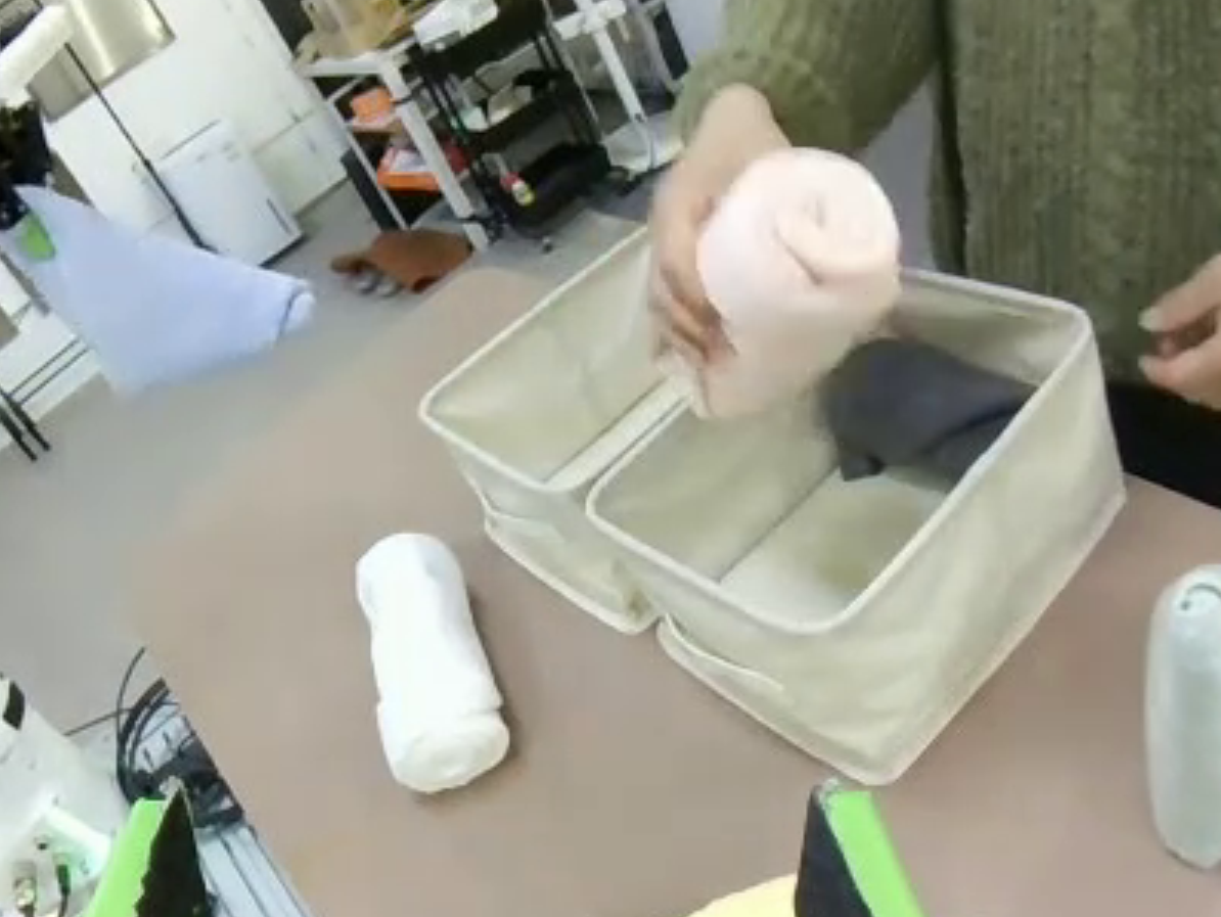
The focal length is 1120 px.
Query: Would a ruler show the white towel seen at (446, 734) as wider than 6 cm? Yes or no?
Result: yes
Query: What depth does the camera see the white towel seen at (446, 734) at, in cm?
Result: 71.7 cm
